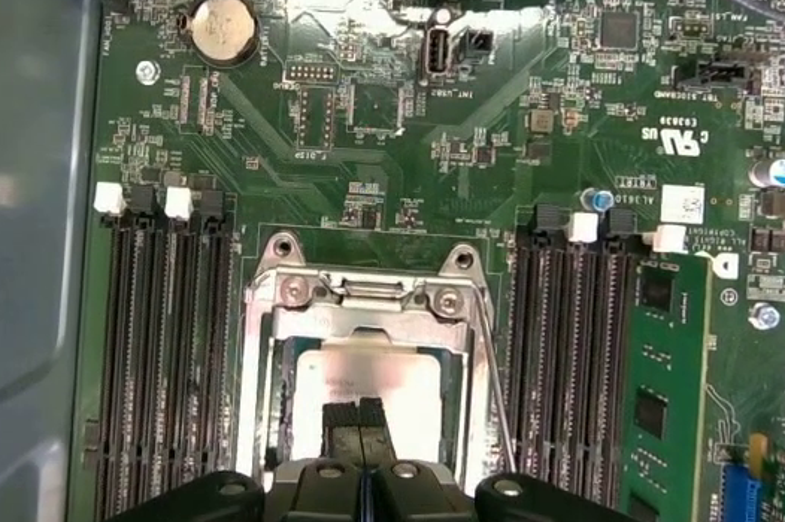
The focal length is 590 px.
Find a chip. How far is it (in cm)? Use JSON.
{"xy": [620, 24], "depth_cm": 18.2}
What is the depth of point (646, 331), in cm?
16.7
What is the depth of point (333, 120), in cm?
18.5
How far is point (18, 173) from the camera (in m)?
0.15
